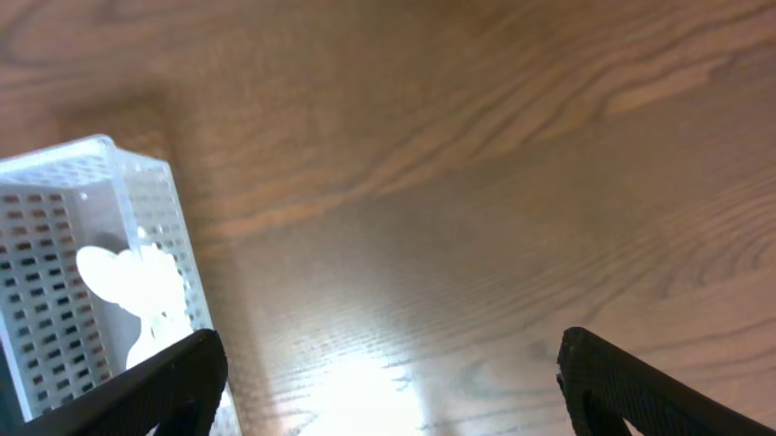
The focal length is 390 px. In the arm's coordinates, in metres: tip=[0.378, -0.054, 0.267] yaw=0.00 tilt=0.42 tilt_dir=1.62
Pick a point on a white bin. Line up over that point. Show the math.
White bin: at (87, 193)
Going straight down, the gripper lands at: (392, 249)
Error right in the picture ≈ -0.291 m
Error up in the picture ≈ 0.053 m
Picture right, in the arm's axes = (cos(yaw), sin(yaw)) = (cos(0.00), sin(0.00)) = (1.000, 0.000)
Picture up, in the arm's axes = (-sin(yaw), cos(yaw)) = (0.000, 1.000)
Move = error right × picture right + error up × picture up = -0.291 × (1.000, 0.000) + 0.053 × (0.000, 1.000) = (-0.291, 0.053) m
Goal = tip + move = (0.378, -0.054) + (-0.291, 0.053) = (0.087, -0.001) m
Distance to move = √((-0.291)² + 0.053²) = 0.296 m
Lined up before moving (within 0.02 m)? 0.296 ≥ 0.02, so no
